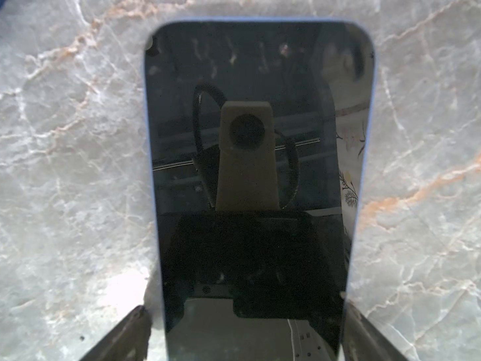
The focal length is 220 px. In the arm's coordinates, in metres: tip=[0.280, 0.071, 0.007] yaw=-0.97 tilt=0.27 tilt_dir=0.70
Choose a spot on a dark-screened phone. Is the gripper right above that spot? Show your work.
Dark-screened phone: pixel (252, 171)
Where the gripper would land: (239, 318)
Error right in the image ≈ 0.005 m
Error up in the image ≈ 0.058 m
Image right, in the arm's axes = (cos(yaw), sin(yaw)) = (cos(-0.97), sin(-0.97)) = (0.565, -0.825)
Image up, in the arm's axes = (-sin(yaw), cos(yaw)) = (0.825, 0.565)
Move = error right * image right + error up * image up = 0.005 * (0.565, -0.825) + 0.058 * (0.825, 0.565) = (0.051, 0.029) m
Target = tip + move = (0.280, 0.071) + (0.051, 0.029) = (0.331, 0.100) m
Distance to move = sqrt(0.051^2 + 0.029^2) = 0.059 m
Lined up (within 0.02 m)? 0.059 >= 0.02, so no
